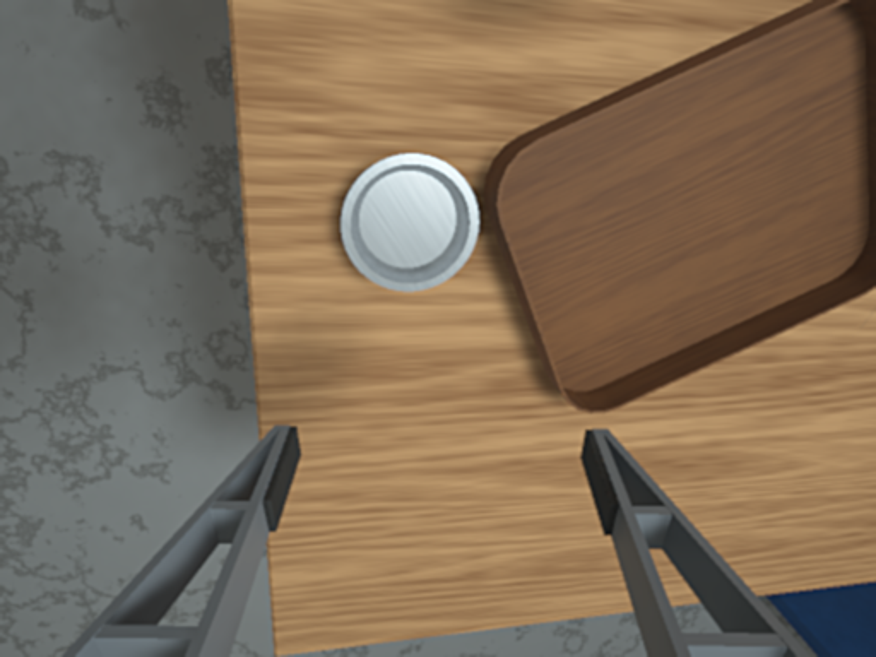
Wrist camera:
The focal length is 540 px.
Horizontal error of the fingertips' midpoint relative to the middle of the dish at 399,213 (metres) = 0.019
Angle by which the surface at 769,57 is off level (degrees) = 0
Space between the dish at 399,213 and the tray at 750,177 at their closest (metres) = 0.007
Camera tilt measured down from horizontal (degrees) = 63
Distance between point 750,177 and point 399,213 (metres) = 0.175
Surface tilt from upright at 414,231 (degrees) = 90
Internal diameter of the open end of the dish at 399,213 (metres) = 0.052
